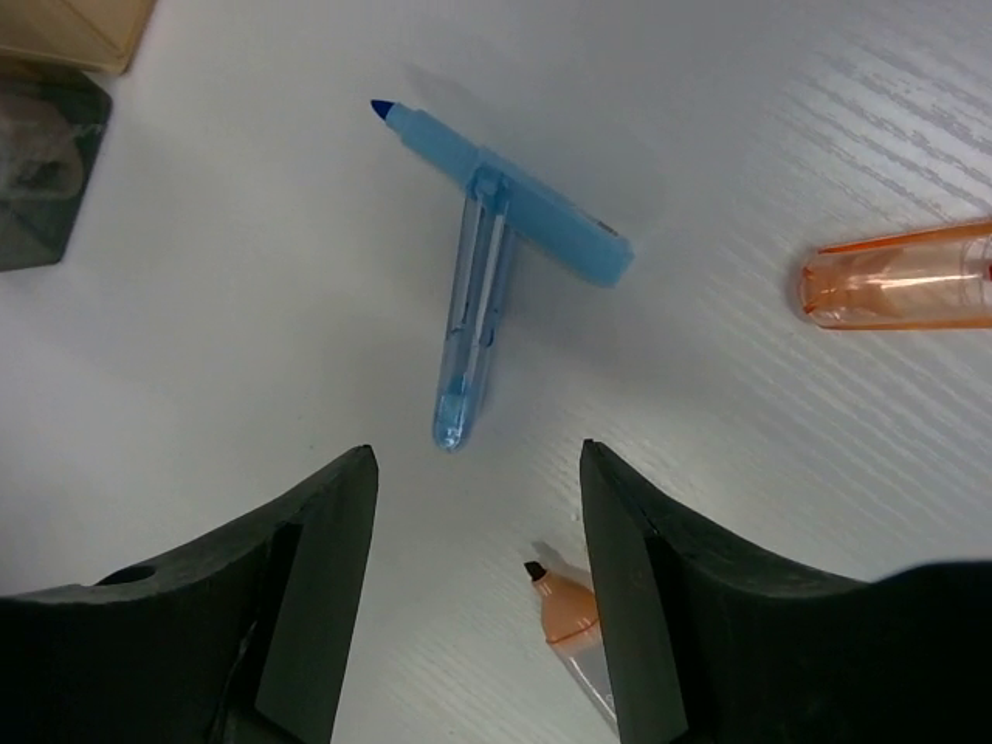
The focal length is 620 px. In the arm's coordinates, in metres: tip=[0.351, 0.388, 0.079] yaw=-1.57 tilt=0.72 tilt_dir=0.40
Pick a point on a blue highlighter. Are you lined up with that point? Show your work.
Blue highlighter: at (512, 208)
Where the gripper would land if it went straight down: (528, 408)
Error right in the picture ≈ 0.003 m
Error up in the picture ≈ 0.059 m
Picture right, in the arm's axes = (cos(yaw), sin(yaw)) = (cos(-1.57), sin(-1.57)) = (0.001, -1.000)
Picture up, in the arm's axes = (-sin(yaw), cos(yaw)) = (1.000, 0.001)
Move = error right × picture right + error up × picture up = 0.003 × (0.001, -1.000) + 0.059 × (1.000, 0.001) = (0.059, -0.003) m
Target = tip + move = (0.351, 0.388) + (0.059, -0.003) = (0.410, 0.385) m
Length of the move = √(0.059² + (-0.003)²) = 0.059 m
Lined up (within 0.02 m)? 0.059 ≥ 0.02, so no
